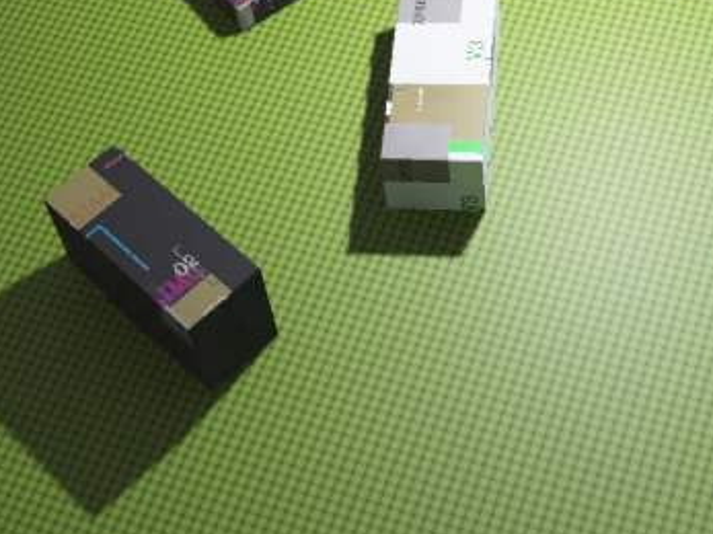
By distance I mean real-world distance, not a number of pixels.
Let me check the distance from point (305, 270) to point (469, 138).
approximately 0.5 ft
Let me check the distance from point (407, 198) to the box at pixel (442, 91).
approximately 0.3 ft
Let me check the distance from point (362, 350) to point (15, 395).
approximately 0.9 ft
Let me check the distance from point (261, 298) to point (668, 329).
approximately 1.0 ft
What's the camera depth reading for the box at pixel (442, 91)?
approximately 4.3 ft
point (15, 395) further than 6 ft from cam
no
